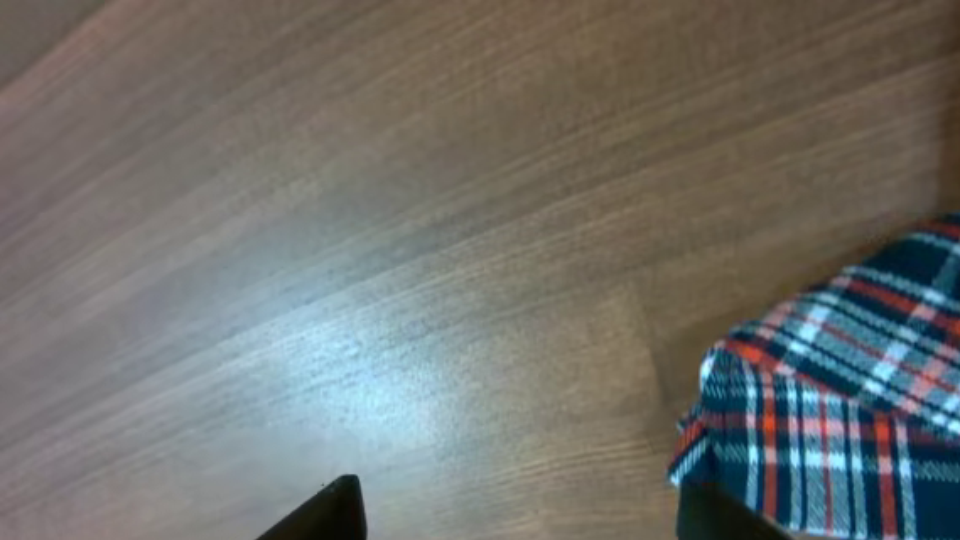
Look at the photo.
fingertips—the striped cloth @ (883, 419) distance (inches)? Answer: 6.2 inches.
